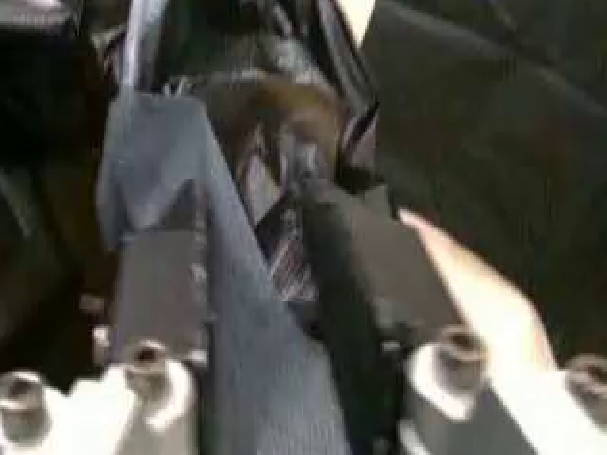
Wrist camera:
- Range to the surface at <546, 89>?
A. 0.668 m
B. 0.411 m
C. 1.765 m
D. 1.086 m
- B
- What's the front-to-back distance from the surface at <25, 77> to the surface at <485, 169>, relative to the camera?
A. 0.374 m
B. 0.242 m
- B
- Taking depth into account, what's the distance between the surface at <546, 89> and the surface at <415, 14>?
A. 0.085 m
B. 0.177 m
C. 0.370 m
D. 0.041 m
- A
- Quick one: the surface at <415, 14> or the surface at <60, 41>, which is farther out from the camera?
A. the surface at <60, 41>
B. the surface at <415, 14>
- B
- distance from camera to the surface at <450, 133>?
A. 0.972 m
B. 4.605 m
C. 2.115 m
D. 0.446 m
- D
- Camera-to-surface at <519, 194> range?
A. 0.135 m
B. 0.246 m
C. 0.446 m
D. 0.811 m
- C
